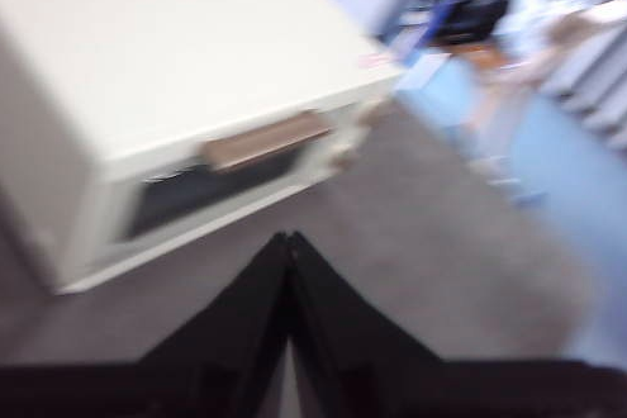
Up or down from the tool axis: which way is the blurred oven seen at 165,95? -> The gripper should go down.
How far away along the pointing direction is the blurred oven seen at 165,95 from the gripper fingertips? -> The blurred oven seen at 165,95 is 11.7 inches ahead.
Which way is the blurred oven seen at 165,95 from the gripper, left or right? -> Pretty sure it's left.
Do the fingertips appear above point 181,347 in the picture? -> Yes.
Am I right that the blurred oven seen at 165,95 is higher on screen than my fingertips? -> Yes.
